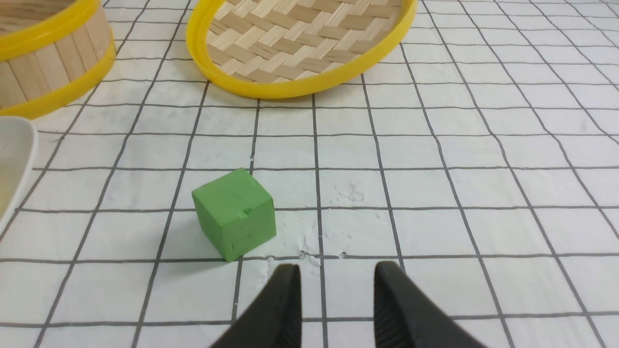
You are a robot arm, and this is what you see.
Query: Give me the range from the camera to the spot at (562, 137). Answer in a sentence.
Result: The camera's distance to the spot at (562, 137) comes out to 360 mm.
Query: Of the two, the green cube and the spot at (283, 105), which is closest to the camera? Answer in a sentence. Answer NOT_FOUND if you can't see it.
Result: Between the green cube and the spot at (283, 105), the one more in the foreground is the green cube.
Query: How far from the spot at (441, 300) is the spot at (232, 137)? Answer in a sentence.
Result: From the spot at (232, 137) to the spot at (441, 300) it is 199 mm.
